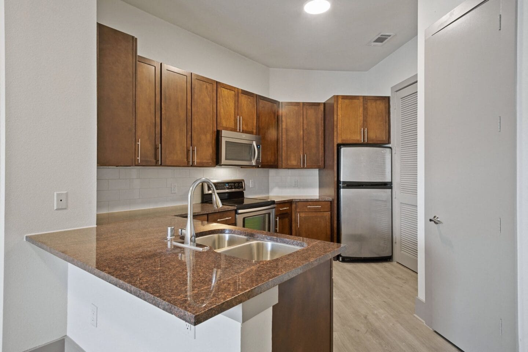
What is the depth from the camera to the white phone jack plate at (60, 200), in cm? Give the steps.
Edges: (60, 191), (60, 209)
Real span across the view ≈ 10.9 cm
Apparent span = 209 - 191 = 18 px
Focal length ≈ 290 px
Distance = focal length × real span / apparent span = 290 × 10.9 / 18 = 175.6 cm
